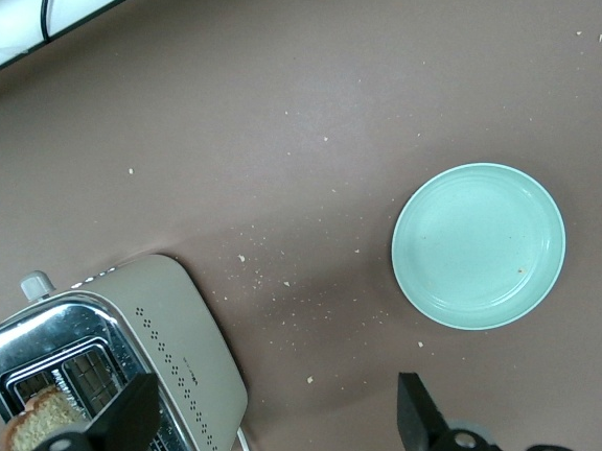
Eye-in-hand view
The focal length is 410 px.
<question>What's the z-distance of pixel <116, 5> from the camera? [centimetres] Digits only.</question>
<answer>48.1</answer>
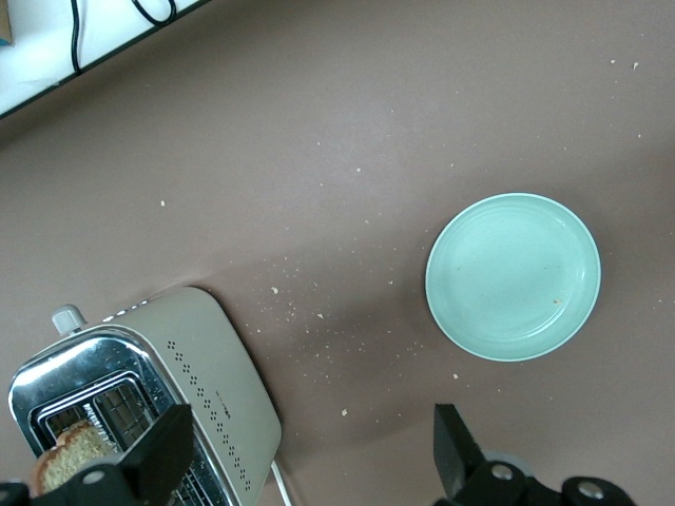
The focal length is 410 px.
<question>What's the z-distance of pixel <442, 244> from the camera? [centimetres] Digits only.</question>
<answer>48.0</answer>
